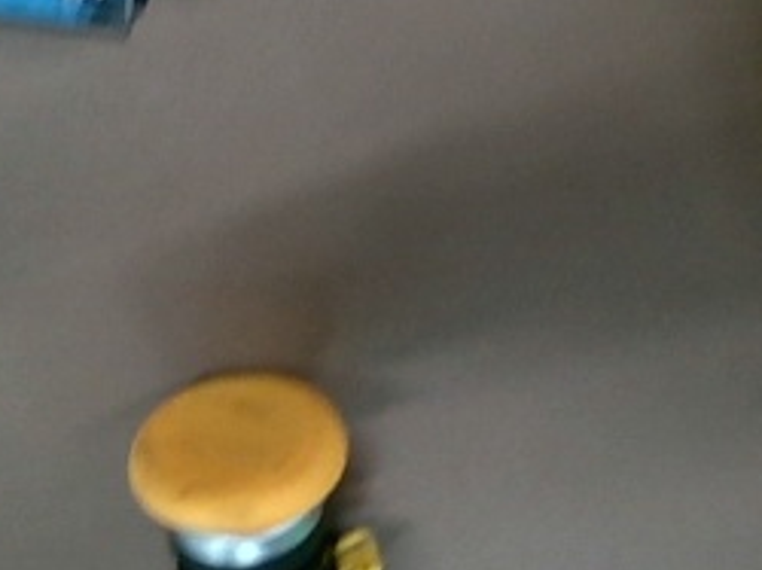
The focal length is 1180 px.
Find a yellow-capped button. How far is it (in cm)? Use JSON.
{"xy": [245, 452], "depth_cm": 20.4}
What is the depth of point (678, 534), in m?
0.24
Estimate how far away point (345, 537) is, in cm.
23.4
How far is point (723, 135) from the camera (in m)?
0.20
